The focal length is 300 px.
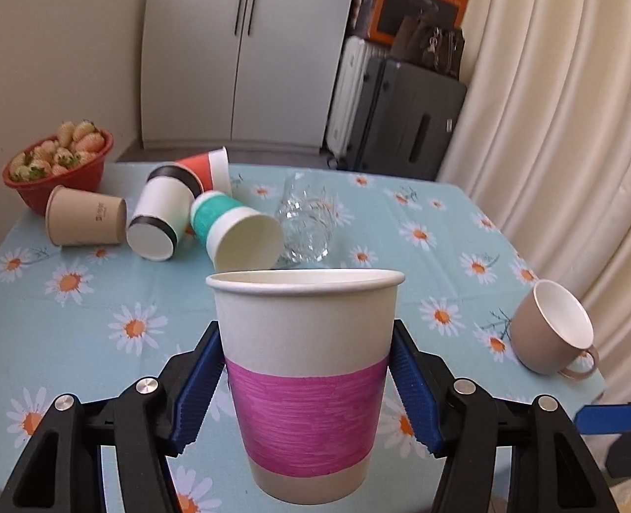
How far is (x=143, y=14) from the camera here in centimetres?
96.2

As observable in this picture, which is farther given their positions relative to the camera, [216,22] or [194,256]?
[216,22]

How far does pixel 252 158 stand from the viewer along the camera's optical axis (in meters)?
1.493

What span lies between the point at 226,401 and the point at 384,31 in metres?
1.380

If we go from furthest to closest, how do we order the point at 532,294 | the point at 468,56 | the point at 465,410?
1. the point at 468,56
2. the point at 532,294
3. the point at 465,410

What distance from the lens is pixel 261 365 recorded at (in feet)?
0.276

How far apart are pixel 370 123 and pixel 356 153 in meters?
0.172

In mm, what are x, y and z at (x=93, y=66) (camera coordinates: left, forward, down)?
(800, 722, -682)

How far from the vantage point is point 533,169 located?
79.4 cm

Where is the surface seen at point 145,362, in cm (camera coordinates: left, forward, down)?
(13.6, 20.7, 8.5)

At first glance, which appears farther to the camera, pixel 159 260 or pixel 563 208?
pixel 563 208

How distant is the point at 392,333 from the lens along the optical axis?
4.23 inches

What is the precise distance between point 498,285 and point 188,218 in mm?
405

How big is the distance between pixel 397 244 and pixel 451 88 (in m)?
1.000

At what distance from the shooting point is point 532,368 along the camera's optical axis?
25.4 cm

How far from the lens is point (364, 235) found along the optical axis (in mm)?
394

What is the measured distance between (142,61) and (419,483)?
1.724 meters

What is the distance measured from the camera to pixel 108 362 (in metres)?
0.196

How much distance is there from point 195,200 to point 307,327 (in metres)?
0.285

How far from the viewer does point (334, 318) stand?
0.081m

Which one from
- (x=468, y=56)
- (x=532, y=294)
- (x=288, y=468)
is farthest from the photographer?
(x=468, y=56)

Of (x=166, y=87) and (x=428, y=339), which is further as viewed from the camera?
(x=166, y=87)

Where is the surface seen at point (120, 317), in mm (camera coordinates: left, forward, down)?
(175, 231, 56)
